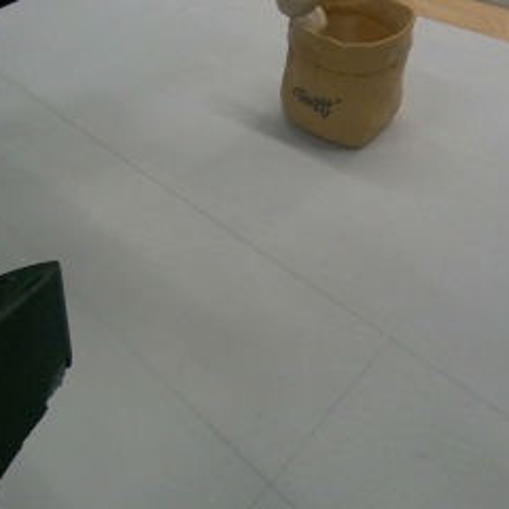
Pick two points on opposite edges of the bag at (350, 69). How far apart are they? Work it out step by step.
Actual size ≈ 7.3 cm
Endpoints: (287, 61), (400, 77)
Size in pixels = √((400 − 287)² + (77 − 61)²) = 114 px
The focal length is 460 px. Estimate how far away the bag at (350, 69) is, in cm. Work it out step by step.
Depth = focal length × actual size ÷ size in pixels = 460 × 7.3 ÷ 114 = 29.5 cm
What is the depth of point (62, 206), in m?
0.316
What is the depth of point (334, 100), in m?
0.295
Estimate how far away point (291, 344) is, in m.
0.237
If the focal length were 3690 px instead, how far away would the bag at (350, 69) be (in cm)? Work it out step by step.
Depth = focal length × actual size ÷ size in pixels = 3690 × 7.3 ÷ 114 = 236.3 cm
